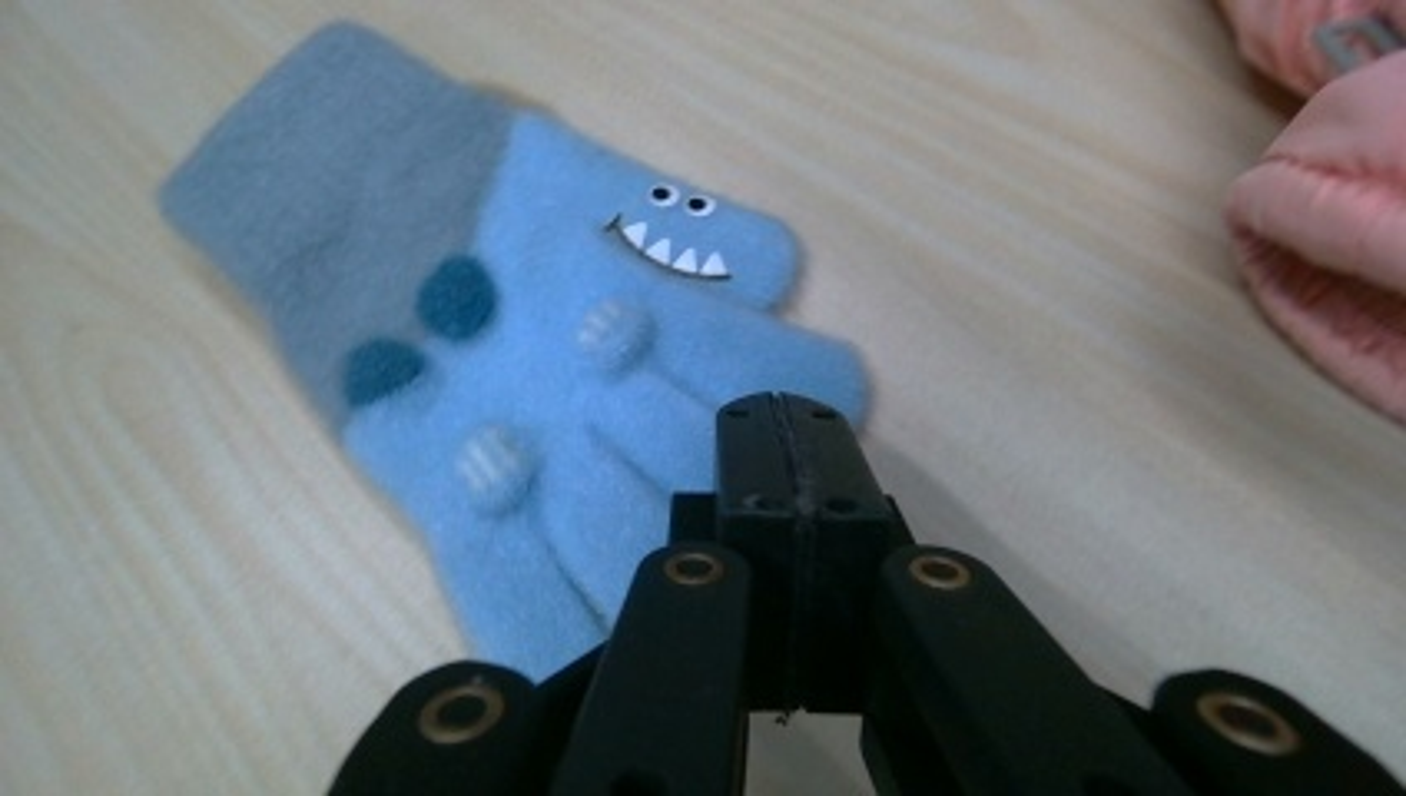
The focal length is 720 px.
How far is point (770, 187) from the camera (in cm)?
13.8
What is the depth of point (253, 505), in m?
0.13
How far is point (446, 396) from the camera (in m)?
0.13
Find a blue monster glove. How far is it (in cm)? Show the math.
Location: (515, 296)
Edge pixels: (337, 424), (677, 181)
Apparent size = √((677 − 337)² + (424 − 181)²) = 418 px
Real size ≈ 7.8 cm
Distance from the camera = focal length × real size / apparent size = 720 × 7.8 / 418 = 13.4 cm
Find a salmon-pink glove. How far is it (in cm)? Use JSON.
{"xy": [1314, 207], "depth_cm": 9.3}
